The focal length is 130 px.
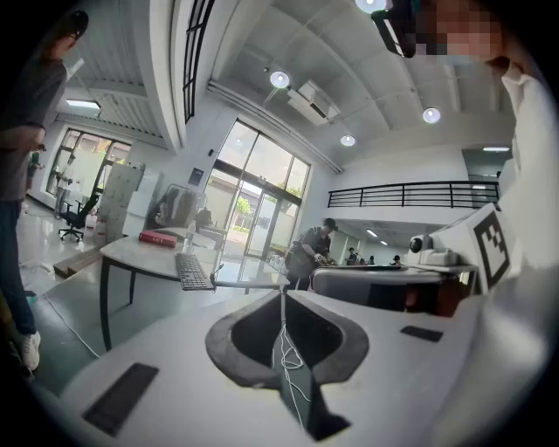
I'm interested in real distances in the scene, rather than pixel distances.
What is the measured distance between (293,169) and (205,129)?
3551 millimetres

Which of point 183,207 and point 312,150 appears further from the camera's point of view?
point 312,150

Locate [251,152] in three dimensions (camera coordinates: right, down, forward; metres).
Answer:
(-1.040, -2.569, 4.295)

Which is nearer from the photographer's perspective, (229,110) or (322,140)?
(229,110)

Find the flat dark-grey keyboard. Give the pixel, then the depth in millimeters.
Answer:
[193, 271], 576 millimeters

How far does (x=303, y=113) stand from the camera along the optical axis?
12.262ft

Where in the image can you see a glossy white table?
(132,252)

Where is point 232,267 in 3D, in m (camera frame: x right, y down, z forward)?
(-0.355, 0.317, 0.910)

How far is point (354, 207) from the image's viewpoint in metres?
4.585

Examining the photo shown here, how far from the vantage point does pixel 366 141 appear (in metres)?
4.494

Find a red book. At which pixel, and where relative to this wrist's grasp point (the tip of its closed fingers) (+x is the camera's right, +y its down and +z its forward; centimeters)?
[158,237], offset (-89.8, 4.5, 64.1)

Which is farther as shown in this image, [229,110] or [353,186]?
[353,186]

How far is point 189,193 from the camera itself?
286.2 cm

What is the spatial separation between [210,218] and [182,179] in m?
1.355

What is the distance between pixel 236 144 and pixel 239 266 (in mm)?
4467

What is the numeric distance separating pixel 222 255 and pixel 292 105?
4.964 m

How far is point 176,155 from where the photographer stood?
2804mm

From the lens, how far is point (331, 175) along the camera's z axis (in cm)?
591.3

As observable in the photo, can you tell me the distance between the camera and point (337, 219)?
5095 millimetres

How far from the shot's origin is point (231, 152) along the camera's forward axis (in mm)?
3908
